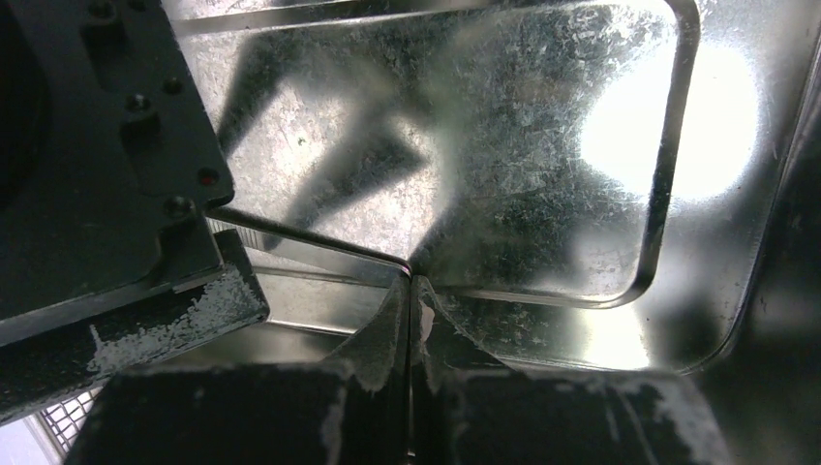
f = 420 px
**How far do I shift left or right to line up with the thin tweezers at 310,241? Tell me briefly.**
Looks like 0.040 metres to the left.

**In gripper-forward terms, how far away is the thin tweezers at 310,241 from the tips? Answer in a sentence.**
The thin tweezers at 310,241 are 0.023 metres ahead.

